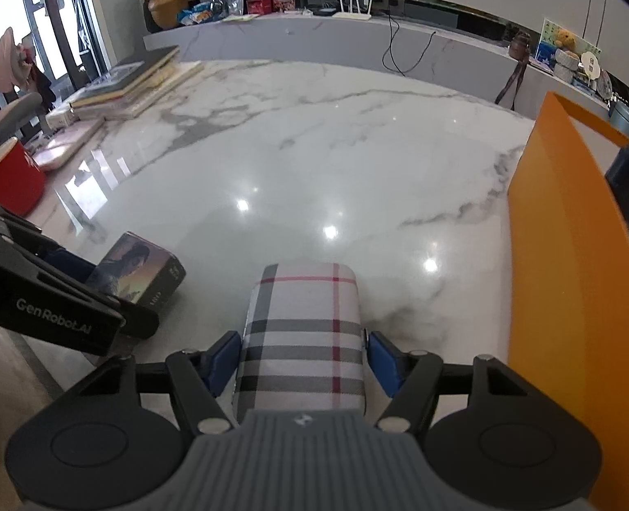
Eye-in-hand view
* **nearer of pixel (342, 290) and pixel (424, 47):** Pixel (342, 290).
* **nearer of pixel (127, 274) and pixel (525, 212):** Pixel (127, 274).
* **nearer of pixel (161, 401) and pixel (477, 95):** Pixel (161, 401).
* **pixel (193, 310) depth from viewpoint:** 193 mm.
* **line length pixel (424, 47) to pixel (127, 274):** 1641 mm.
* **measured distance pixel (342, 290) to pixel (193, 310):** 105 mm.
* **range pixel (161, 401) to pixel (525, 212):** 286 mm.
